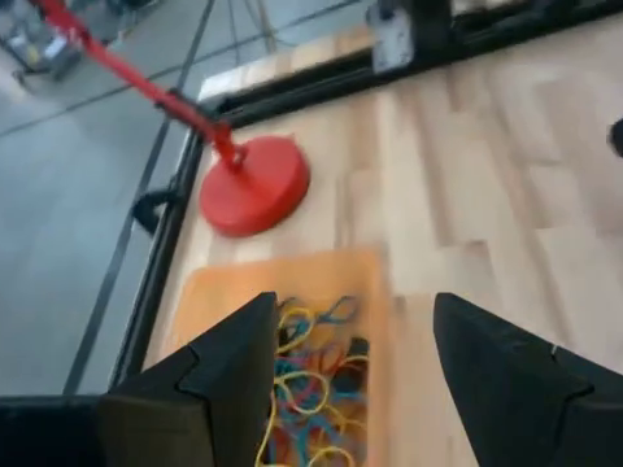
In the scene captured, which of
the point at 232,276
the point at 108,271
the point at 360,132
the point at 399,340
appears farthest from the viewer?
the point at 108,271

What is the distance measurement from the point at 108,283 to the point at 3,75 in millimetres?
3712

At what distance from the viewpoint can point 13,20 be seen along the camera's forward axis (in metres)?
3.685

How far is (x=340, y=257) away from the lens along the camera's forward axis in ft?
1.176

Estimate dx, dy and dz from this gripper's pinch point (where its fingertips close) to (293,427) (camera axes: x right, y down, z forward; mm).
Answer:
(-26, 133, 219)

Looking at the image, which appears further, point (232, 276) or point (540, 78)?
point (540, 78)

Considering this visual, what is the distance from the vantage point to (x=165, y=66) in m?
3.021

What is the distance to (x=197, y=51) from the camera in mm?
2980

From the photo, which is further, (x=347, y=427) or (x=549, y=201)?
(x=549, y=201)

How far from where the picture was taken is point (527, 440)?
0.065 metres

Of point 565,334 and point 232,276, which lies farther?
point 232,276

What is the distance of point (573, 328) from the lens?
0.311m

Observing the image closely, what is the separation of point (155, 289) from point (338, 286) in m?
0.226

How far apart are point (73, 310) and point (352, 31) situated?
1801 mm

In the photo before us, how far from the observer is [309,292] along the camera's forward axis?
41.1cm

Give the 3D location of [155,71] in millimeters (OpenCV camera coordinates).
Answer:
(-1125, -1162, 3041)

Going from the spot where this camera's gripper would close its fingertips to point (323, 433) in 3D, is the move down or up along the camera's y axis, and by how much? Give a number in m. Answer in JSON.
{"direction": "down", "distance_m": 0.134}

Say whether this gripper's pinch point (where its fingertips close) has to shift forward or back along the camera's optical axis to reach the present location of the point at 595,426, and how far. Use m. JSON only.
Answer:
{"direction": "back", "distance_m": 0.058}

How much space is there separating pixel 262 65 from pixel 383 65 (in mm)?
236

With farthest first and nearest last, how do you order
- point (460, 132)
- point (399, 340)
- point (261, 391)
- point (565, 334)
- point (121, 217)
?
point (121, 217) > point (460, 132) > point (399, 340) > point (565, 334) > point (261, 391)

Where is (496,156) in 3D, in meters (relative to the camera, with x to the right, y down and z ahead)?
(0.192, -0.080, 0.432)

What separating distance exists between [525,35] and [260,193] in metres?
0.378

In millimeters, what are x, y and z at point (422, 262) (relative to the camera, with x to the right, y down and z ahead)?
(104, 27, 392)

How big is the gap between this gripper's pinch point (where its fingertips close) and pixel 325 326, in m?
0.282

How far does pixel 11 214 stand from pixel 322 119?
109.31 inches

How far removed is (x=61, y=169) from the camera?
2708 millimetres

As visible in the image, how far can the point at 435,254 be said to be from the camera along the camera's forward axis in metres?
0.392
